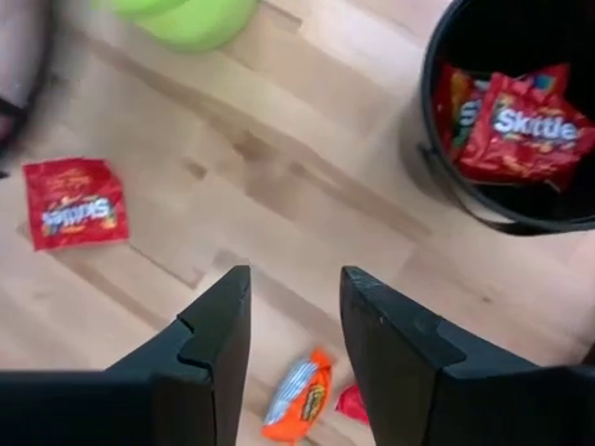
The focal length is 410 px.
<question>Looking at the image, how far left or right of the fingertips is the red candy packet located at (74,187)? Round it.</question>
<answer>17 centimetres left.</answer>
<question>What is the projected distance from the fingertips to the red candy packet located at (74,187) along the approach direction? Round it.</question>
<answer>22 centimetres.</answer>
<question>How far the fingers are from the candy wrapper located at (298,404)? Round it.</question>
<answer>23 centimetres.</answer>
